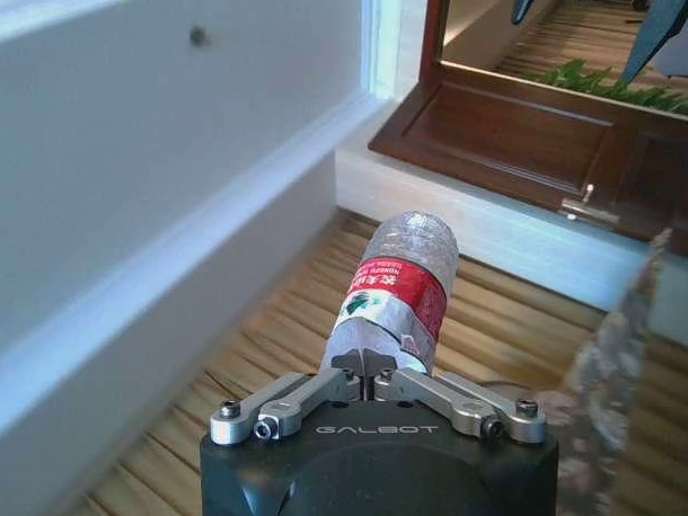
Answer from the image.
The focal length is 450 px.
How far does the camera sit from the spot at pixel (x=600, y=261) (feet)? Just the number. 6.9
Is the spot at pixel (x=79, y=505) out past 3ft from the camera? Yes
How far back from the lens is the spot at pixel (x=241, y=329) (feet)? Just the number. 8.8
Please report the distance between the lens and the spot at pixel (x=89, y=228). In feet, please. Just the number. 5.6
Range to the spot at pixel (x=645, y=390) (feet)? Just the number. 7.7
